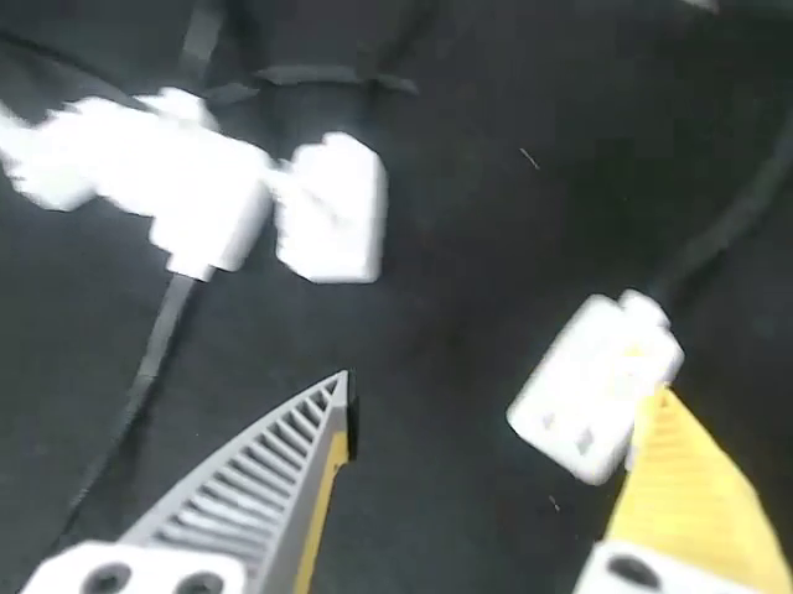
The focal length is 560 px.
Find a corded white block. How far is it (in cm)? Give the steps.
Position in the image: (331, 188)
Edge pixels: (328, 134), (328, 282)
Span in the image = 282 − 134 = 148 px
Real span ≈ 5.3 cm
Distance from the camera = focal length × real span / span in the image = 560 × 5.3 / 148 = 20.1 cm
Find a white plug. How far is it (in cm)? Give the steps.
Position in the image: (615, 353)
Edge pixels: (549, 456), (652, 302)
Span in the image = √((652 − 549)² + (456 − 302)²) = 185 px
Real span ≈ 5.8 cm
Distance from the camera = focal length × real span / span in the image = 560 × 5.8 / 185 = 17.6 cm
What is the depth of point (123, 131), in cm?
21.5
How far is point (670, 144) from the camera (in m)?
0.191
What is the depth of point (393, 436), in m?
0.186
